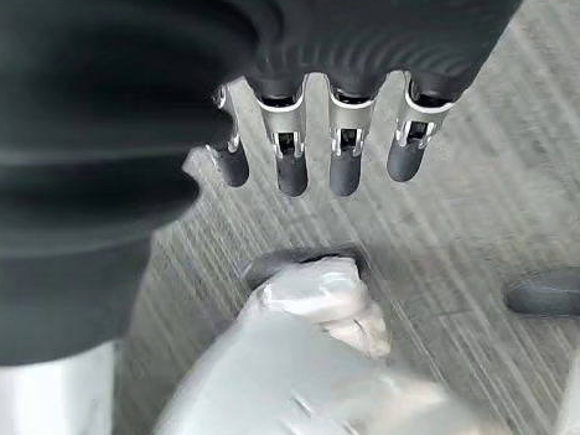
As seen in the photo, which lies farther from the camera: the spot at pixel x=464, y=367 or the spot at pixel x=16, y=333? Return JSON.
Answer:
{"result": "spot at pixel x=464, y=367"}
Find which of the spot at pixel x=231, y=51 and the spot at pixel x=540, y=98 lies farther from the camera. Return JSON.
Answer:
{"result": "spot at pixel x=540, y=98"}
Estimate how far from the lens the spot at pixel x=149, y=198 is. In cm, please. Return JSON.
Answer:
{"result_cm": 6}
